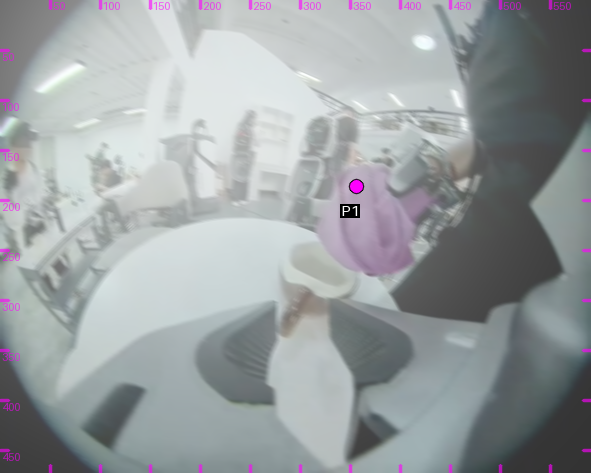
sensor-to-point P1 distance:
140 millimeters
